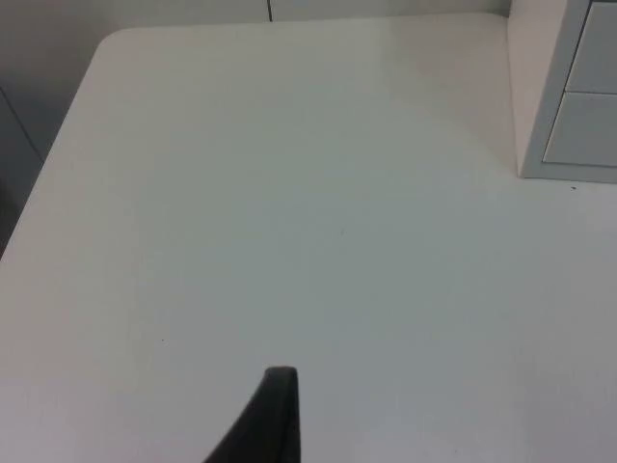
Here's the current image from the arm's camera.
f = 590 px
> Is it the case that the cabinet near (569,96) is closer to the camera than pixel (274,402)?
No.
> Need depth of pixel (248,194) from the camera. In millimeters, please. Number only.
550
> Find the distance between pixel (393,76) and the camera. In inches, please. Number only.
25.9
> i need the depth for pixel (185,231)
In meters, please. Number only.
0.524
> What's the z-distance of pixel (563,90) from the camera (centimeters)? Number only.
47.3
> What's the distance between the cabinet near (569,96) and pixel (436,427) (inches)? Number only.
11.0
